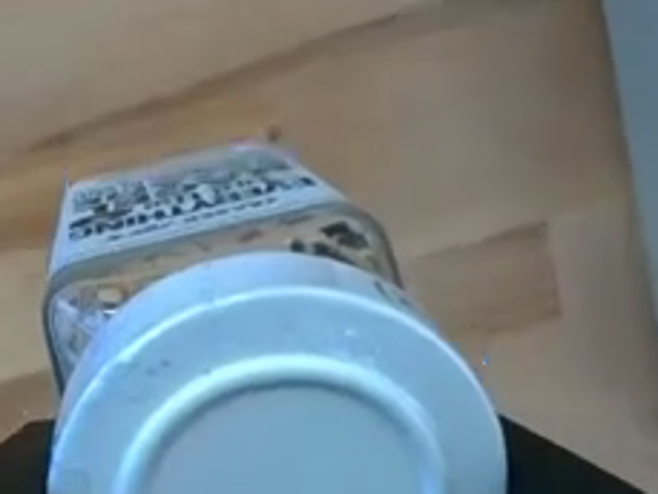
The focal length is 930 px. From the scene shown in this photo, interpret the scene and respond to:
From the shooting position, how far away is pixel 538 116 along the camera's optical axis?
0.198 metres

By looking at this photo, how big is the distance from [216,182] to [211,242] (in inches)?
1.12

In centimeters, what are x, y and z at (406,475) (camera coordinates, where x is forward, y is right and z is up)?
(8.5, 0.7, -2.1)

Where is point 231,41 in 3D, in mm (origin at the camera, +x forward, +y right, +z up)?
(180, -19, 39)

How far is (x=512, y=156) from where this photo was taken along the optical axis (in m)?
0.199

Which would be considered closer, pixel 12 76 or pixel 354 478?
pixel 354 478

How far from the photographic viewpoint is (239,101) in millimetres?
184

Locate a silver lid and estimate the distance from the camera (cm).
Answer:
(280, 483), 8.3 cm

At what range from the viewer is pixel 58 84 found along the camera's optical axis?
0.573ft

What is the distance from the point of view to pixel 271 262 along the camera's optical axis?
9.0 cm

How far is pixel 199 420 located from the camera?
0.081 meters

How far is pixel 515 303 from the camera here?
0.208 meters

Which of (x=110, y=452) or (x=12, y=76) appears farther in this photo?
(x=12, y=76)

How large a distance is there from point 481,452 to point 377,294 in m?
0.017

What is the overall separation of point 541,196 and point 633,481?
7.3 centimetres

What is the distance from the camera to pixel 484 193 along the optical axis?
200mm

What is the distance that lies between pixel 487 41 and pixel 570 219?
4.2 centimetres
